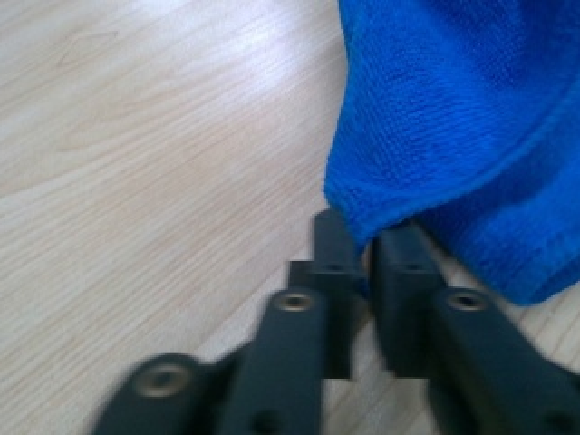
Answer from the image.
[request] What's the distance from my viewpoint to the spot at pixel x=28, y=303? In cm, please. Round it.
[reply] around 13cm
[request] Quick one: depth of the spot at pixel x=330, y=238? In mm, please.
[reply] around 88mm
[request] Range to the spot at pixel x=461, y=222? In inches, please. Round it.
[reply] around 4in
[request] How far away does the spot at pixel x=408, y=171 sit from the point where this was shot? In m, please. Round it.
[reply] around 0.10m
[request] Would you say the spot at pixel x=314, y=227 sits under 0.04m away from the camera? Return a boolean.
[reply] false
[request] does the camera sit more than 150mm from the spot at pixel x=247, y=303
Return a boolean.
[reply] false
